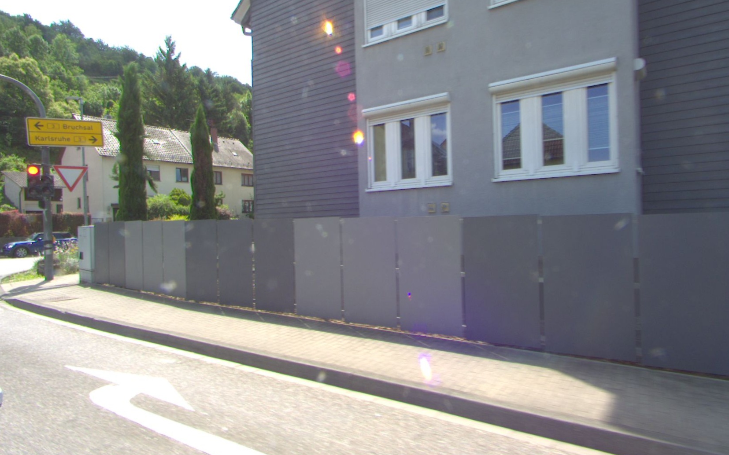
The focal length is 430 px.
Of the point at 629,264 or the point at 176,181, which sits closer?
the point at 629,264

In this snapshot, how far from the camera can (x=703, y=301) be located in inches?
148

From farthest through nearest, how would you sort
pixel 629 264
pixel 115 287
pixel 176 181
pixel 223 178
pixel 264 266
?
1. pixel 223 178
2. pixel 176 181
3. pixel 115 287
4. pixel 264 266
5. pixel 629 264

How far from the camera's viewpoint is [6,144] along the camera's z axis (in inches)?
2408

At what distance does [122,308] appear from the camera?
7.59m

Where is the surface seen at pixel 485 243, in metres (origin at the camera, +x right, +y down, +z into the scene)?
(1.40, 0.17, 4.92)

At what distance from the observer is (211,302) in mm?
7875

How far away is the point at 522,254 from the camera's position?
471 centimetres

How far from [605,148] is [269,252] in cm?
519

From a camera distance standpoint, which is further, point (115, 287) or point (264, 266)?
point (115, 287)

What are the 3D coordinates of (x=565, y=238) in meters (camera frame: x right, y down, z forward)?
(2.11, 0.11, 4.44)

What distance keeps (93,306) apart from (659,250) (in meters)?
8.50

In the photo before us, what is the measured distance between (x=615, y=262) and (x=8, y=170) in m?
61.2

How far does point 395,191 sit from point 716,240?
16.1 feet

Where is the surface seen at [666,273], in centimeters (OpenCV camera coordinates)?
(285, 41, 394)

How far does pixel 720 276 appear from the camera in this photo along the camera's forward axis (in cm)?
371

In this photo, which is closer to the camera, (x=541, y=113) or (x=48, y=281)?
(x=541, y=113)

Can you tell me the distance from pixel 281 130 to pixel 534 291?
27.3 feet

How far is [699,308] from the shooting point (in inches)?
149

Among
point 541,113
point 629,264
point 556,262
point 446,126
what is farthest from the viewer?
point 446,126

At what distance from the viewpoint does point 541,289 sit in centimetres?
457

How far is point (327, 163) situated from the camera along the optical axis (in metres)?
10.4

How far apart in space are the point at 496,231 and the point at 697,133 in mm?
3882
